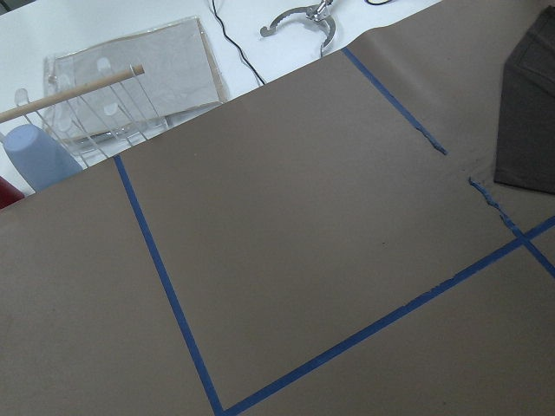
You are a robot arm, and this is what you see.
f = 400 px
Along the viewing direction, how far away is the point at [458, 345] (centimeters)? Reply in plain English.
The depth of the point at [458, 345] is 43.5 centimeters.
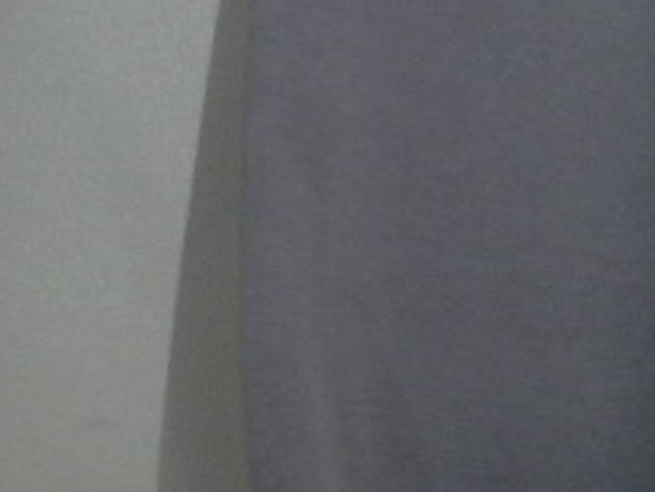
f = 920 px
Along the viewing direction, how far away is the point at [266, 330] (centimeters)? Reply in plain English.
The depth of the point at [266, 330] is 17.5 centimeters.
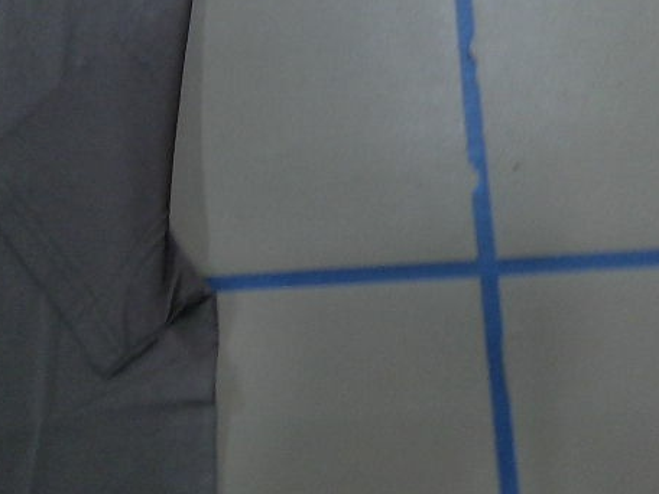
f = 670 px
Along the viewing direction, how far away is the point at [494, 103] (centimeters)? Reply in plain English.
The depth of the point at [494, 103] is 38.6 centimeters.
